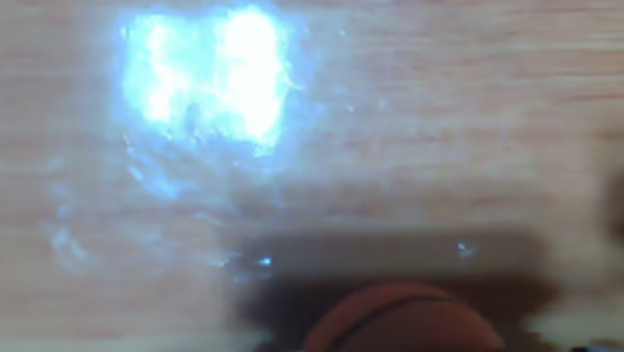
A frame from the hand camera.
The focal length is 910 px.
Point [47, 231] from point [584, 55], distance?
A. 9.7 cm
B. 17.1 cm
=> B
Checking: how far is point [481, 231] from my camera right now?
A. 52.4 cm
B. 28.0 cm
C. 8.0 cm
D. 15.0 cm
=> B
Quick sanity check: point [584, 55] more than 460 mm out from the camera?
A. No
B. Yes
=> A
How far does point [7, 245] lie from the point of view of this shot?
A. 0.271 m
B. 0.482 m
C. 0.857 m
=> A
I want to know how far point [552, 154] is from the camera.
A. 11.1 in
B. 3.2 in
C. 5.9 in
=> A
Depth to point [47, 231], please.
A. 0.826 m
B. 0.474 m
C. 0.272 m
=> C
